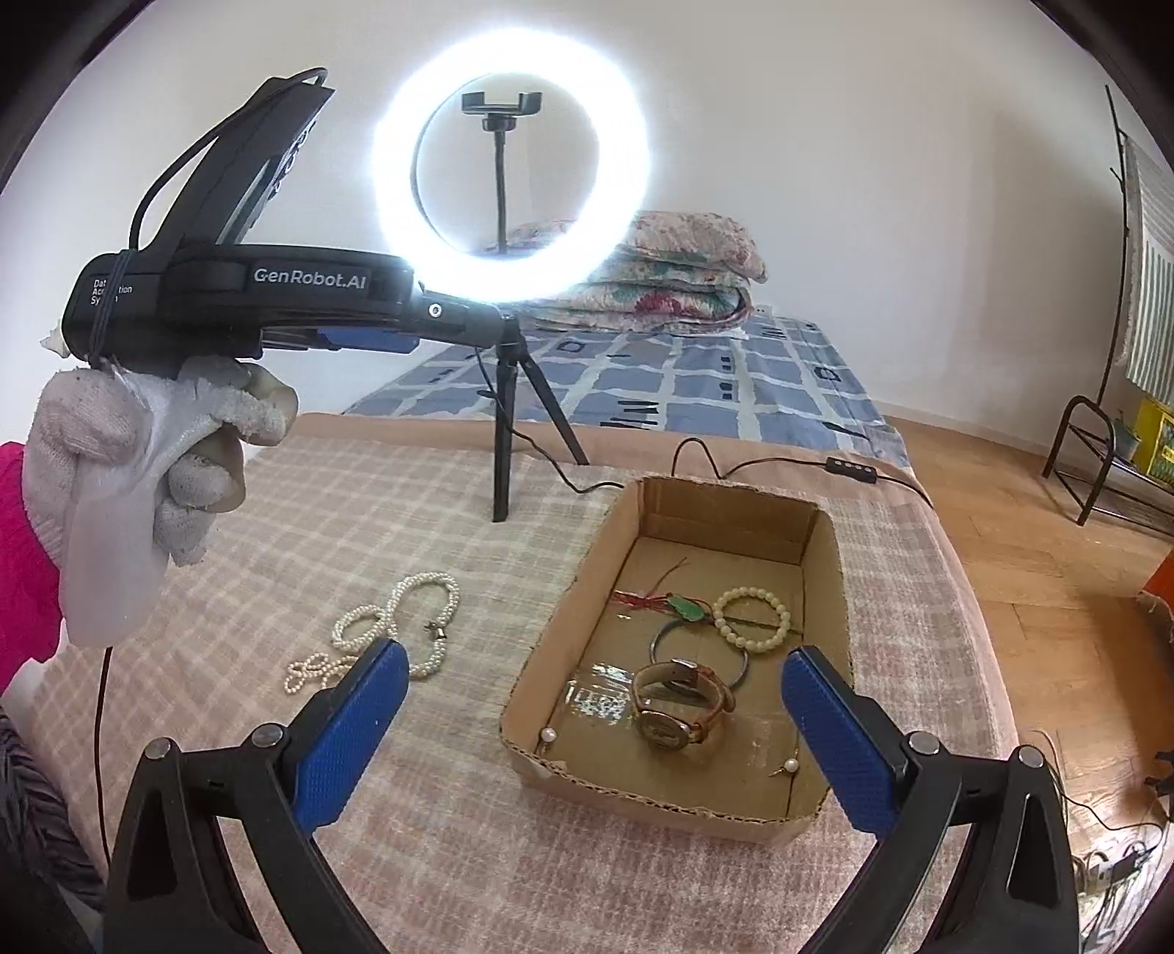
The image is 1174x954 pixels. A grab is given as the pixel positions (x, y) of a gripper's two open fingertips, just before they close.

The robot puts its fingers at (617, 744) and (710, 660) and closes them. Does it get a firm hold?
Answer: Yes

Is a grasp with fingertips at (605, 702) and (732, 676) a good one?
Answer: Yes

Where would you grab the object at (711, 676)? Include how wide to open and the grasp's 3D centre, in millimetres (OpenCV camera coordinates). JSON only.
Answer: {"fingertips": [[613, 694], [746, 717]], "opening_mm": 85, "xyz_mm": [54, 121, 255]}

